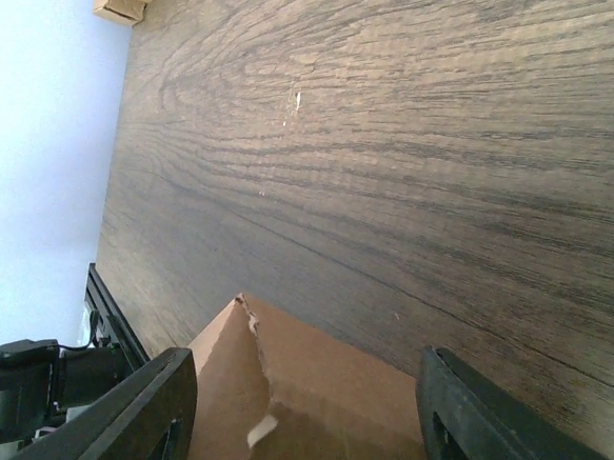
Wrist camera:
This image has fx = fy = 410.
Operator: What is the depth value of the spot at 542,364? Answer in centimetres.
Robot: 13.1 cm.
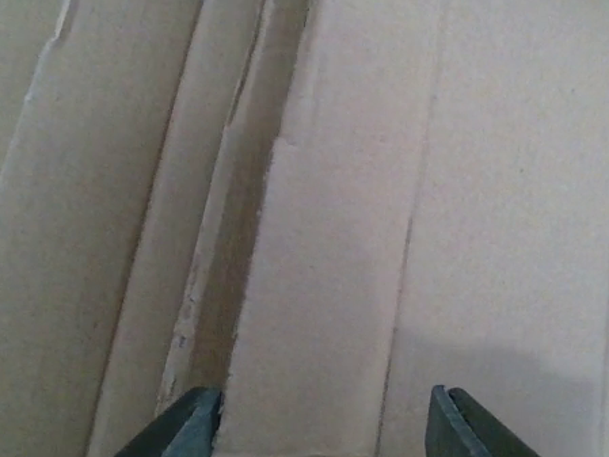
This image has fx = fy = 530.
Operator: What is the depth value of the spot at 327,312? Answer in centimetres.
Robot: 10.1 cm.
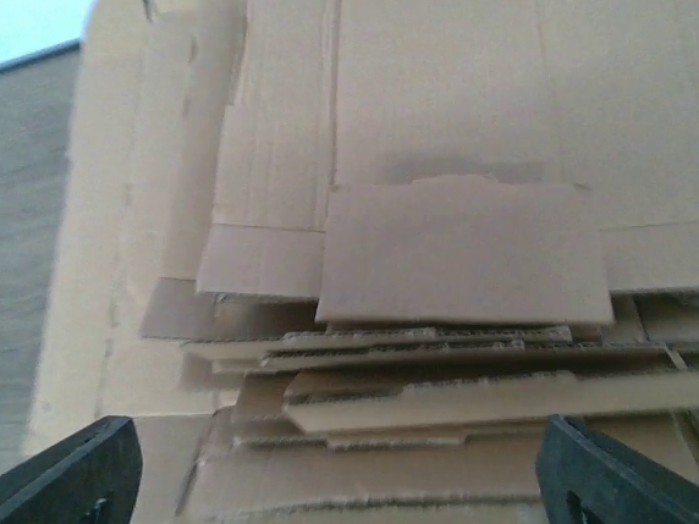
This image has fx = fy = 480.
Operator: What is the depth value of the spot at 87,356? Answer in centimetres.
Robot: 24.3 cm.
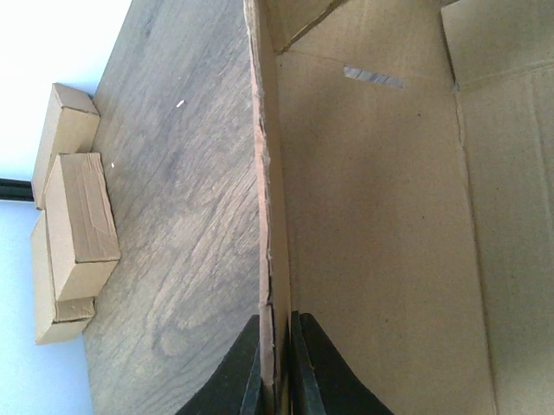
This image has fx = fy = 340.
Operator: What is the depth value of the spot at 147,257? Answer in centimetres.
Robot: 37.3 cm.
